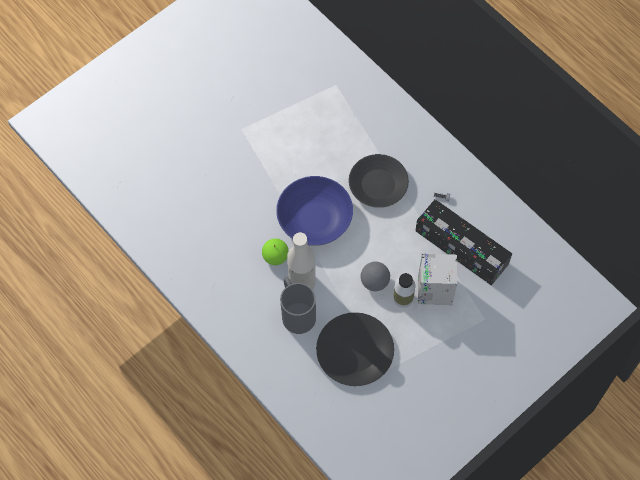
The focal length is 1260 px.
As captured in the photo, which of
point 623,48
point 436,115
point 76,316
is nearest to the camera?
point 436,115

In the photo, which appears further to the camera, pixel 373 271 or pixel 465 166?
pixel 465 166

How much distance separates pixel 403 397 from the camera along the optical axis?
2.739 m

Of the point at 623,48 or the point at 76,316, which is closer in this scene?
the point at 76,316

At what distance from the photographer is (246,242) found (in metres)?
2.896

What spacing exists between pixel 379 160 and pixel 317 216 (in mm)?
202

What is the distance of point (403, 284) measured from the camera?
272.9 cm

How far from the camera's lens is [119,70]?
309.1 centimetres

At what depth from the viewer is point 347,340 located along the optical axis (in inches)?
109.83

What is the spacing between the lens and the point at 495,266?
110.07 inches

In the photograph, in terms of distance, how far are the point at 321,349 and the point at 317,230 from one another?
293 millimetres

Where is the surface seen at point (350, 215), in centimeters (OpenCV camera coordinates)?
(7.0, -5.6, 288.0)

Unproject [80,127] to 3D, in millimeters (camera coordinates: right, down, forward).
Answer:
(-574, -270, 3025)

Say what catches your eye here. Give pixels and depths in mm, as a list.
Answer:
- bowl (315, 209): 2924 mm
- ball (375, 276): 2788 mm

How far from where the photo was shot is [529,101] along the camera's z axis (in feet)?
9.487

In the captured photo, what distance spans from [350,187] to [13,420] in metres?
1.228

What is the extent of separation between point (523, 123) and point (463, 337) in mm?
551

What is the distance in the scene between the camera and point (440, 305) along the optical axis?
9.273ft
